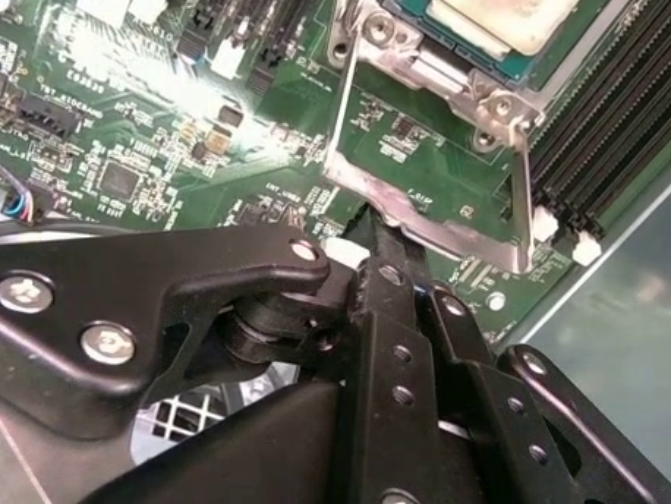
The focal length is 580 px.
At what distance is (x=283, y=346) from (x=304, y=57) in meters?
0.10

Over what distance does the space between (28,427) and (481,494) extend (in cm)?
6.0

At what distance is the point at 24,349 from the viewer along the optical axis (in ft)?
0.21

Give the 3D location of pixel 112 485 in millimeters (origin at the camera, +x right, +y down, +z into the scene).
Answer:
(-23, 24, 60)

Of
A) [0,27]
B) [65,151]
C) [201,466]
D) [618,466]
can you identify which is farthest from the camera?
[65,151]

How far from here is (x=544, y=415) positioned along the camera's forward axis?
4.27 inches

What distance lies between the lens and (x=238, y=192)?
202 millimetres

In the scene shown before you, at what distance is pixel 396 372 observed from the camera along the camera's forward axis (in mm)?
87

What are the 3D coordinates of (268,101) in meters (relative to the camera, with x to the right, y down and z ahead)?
(-0.021, -0.047, 0.186)

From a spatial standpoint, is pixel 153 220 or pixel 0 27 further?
pixel 153 220

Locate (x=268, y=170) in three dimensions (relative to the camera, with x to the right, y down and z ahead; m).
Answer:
(-0.022, -0.027, 0.198)

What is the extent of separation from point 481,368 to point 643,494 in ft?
0.11

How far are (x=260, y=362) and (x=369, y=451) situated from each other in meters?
0.05

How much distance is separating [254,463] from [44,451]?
0.078 feet

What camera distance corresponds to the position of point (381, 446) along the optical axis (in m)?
0.07

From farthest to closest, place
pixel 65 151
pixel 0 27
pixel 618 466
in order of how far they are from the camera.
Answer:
pixel 65 151 > pixel 0 27 > pixel 618 466

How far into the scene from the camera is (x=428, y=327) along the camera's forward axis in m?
0.12

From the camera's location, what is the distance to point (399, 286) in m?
0.12

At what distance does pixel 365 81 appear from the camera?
0.600 ft

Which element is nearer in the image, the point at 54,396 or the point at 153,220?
the point at 54,396

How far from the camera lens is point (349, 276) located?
126mm

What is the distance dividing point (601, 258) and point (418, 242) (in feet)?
0.30

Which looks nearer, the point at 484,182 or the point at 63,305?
the point at 63,305
